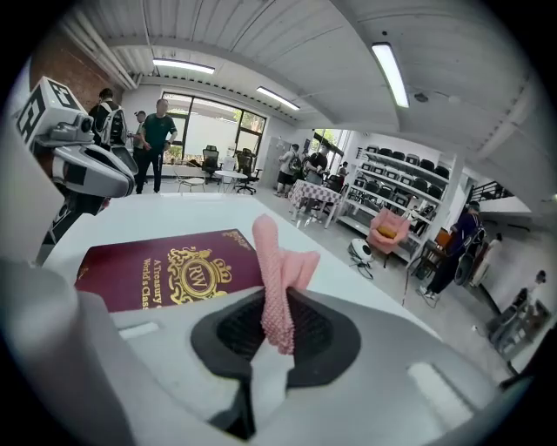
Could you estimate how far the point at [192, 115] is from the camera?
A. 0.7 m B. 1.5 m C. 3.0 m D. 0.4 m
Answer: C
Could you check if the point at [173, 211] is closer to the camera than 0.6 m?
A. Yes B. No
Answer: A
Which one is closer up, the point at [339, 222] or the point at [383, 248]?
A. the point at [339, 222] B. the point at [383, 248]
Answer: B
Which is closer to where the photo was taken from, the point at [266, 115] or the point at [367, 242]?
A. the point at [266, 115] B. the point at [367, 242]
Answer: B
